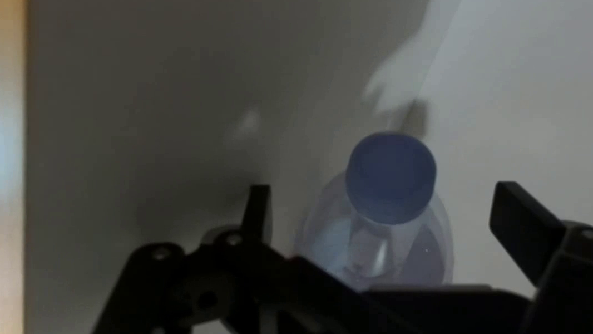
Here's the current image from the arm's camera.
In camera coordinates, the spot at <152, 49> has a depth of 3.4 in.
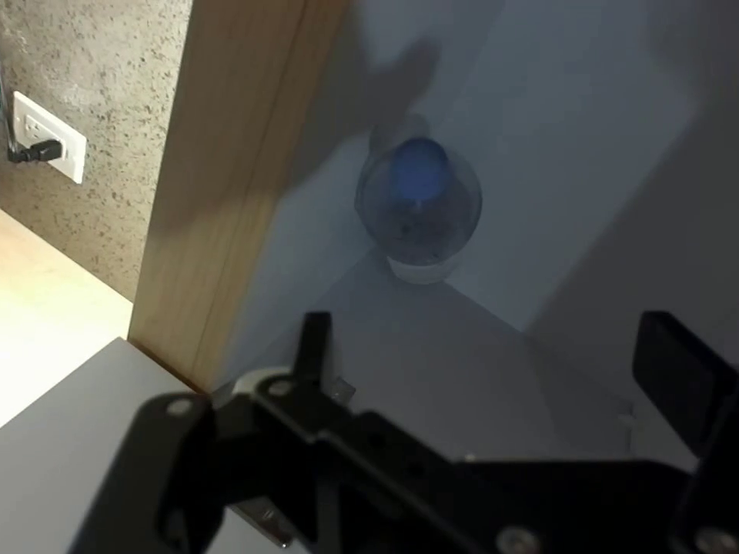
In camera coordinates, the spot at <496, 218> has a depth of 20.5 in.
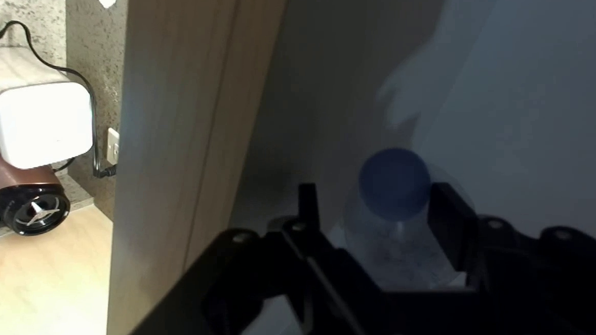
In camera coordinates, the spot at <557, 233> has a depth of 4.6 in.
